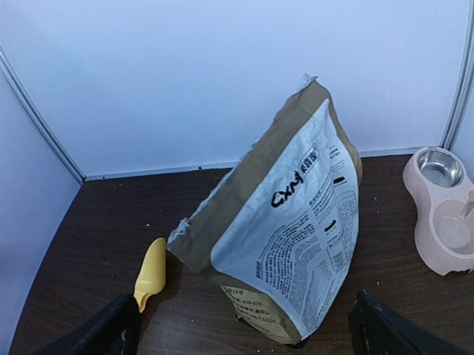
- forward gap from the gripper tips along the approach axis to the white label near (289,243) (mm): 136
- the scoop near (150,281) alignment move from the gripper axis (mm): left 167, down 256
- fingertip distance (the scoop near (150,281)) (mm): 387
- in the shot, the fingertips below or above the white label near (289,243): below
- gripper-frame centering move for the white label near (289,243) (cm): right 5, down 7
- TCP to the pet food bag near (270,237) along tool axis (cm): 12
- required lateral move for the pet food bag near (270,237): right
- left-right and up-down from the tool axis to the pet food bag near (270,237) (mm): right 25, down 54
